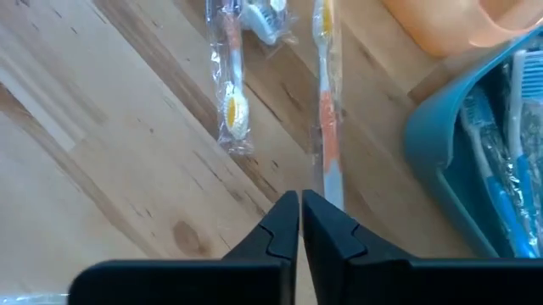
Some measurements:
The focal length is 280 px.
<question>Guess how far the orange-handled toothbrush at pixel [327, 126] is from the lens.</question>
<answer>8.1 inches</answer>
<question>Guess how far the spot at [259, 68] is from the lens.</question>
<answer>8.0 inches</answer>
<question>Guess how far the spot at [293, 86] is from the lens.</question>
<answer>8.1 inches</answer>
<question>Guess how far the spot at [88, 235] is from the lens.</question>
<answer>7.9 inches</answer>
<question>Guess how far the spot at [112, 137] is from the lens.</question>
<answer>7.9 inches</answer>
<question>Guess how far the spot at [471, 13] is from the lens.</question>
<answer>5.9 inches</answer>
